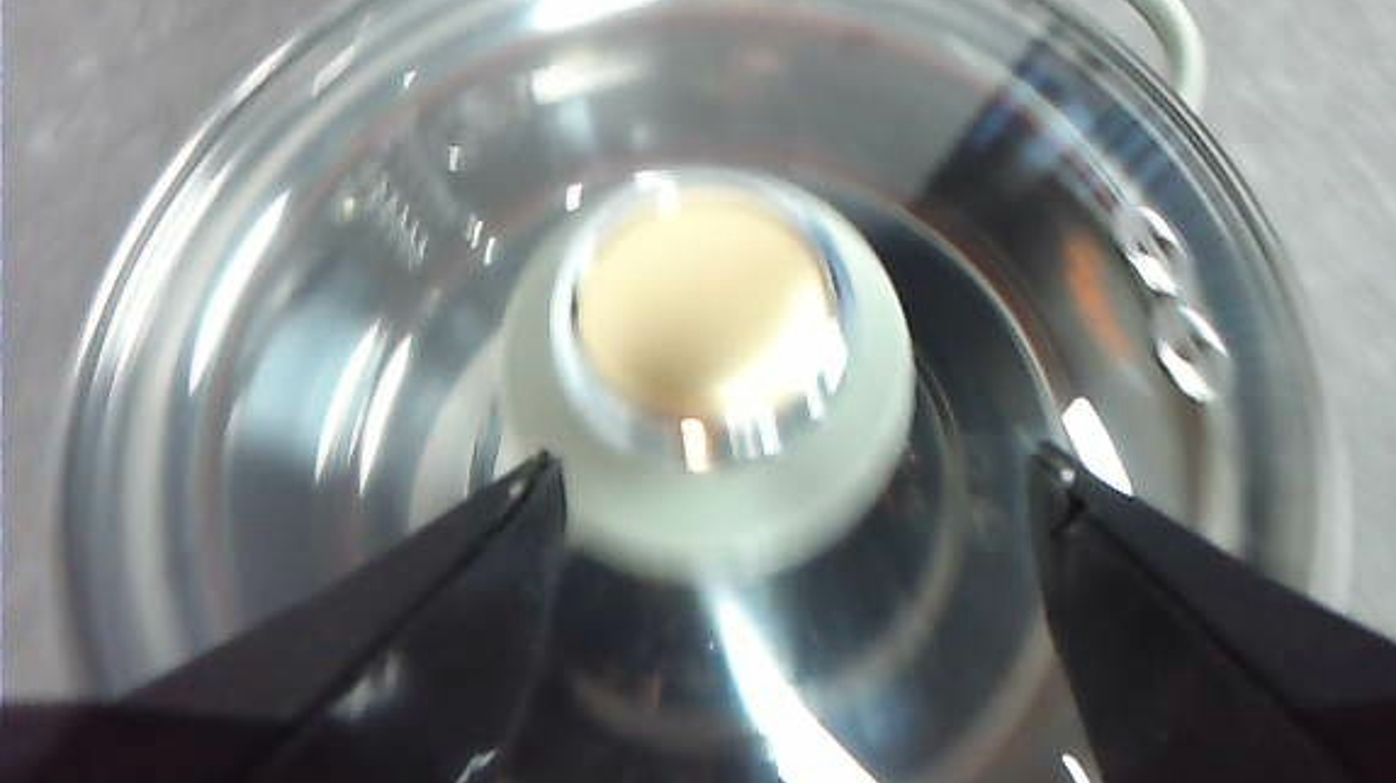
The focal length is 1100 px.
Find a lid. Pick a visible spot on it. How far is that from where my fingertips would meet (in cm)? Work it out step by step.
Where the fingertips would meet: pixel (795, 484), depth ≈ 13.3 cm
Lid: pixel (742, 205), depth ≈ 17.4 cm
Forward = object depth - fingertip depth = 17.4 - 13.3 = 4.1 cm
Right of the fingertips ≈ -0.8 cm
Down from the fingertips ≈ -3.6 cm
Total distance = sqrt(forward^2 + right^2 + down^2) = sqrt(4.1^2 + (-0.8)^2 + (-3.6)^2) = 5.5 cm
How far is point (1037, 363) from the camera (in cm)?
28.7
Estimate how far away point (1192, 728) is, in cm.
9.3
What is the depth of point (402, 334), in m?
0.275
